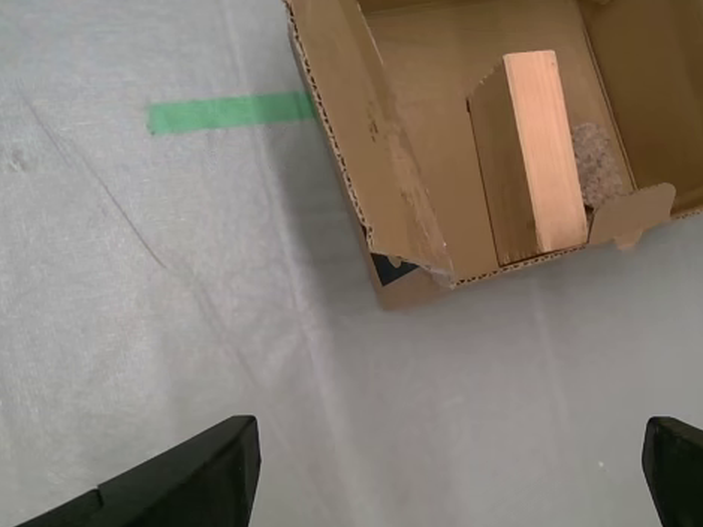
The block near (518,107) — depth? Answer in cm.

About 35.3 cm.

What length does the block near (518,107) have? Answer in cm.

About 12.0 cm.

